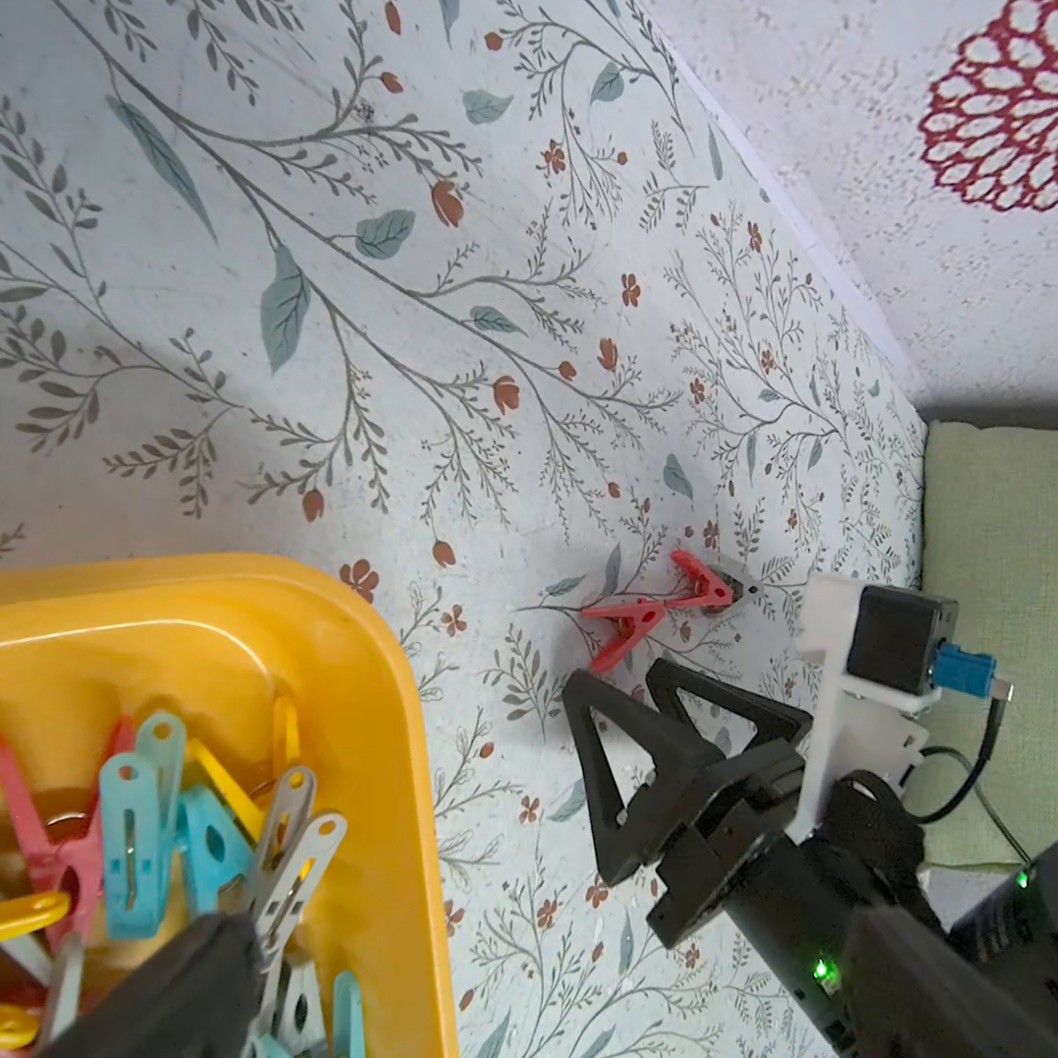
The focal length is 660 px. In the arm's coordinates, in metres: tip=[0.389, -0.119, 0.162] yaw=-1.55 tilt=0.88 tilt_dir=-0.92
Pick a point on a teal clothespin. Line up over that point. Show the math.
Teal clothespin: at (216, 852)
Where the gripper would land: (219, 750)
Gap right in the image ≈ -0.004 m
Gap up in the image ≈ -0.028 m
Image right, in the arm's axes = (cos(yaw), sin(yaw)) = (cos(-1.55), sin(-1.55)) = (0.021, -1.000)
Image up, in the arm's axes = (-sin(yaw), cos(yaw)) = (1.000, 0.021)
Move = gap right * image right + gap up * image up = -0.004 * (0.021, -1.000) + (-0.028) * (1.000, 0.021) = (-0.028, 0.003) m
New position = tip + move = (0.389, -0.119) + (-0.028, 0.003) = (0.361, -0.116) m
Distance to move = sqrt((-0.028)^2 + 0.003^2) = 0.028 m
Lined up to begin with (within 0.02 m)? 0.028 >= 0.02, so no
